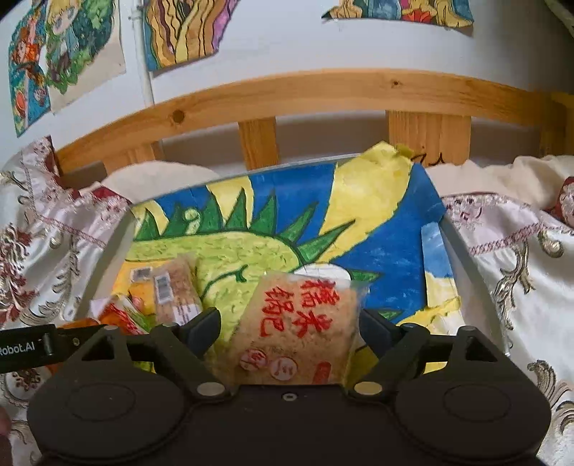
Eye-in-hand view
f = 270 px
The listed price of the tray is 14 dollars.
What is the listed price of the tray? The listed price is 14 dollars.
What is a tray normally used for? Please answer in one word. Carrying
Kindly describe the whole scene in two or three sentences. A tray with a blue, green and yellow interior holds a brownish package with red markings and some smaller packets. Patterned white fabric lies around it, and a wooden rail stands behind it before a pale wall with colourful artwork. Black gripper parts occupy the lower foreground.
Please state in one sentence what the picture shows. The picture shows a colourful tray holding several packages, viewed from behind a black gripper, with a wooden rail and patterned fabric in the background.
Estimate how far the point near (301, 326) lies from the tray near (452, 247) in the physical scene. 13.0 centimeters
